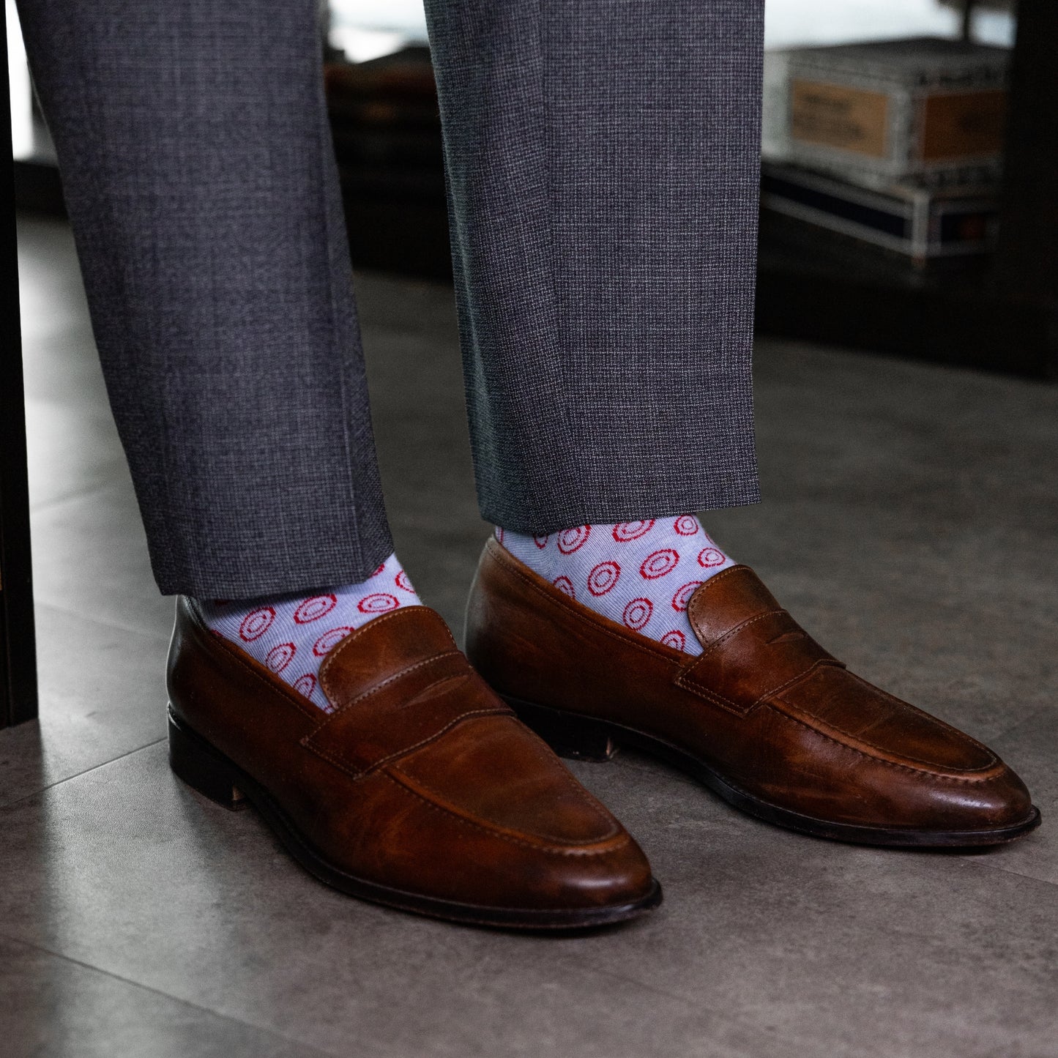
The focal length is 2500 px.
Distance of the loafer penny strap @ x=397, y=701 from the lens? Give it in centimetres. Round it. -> That's 101 cm.
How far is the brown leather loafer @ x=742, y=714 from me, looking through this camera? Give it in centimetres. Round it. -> I'd estimate 107 cm.
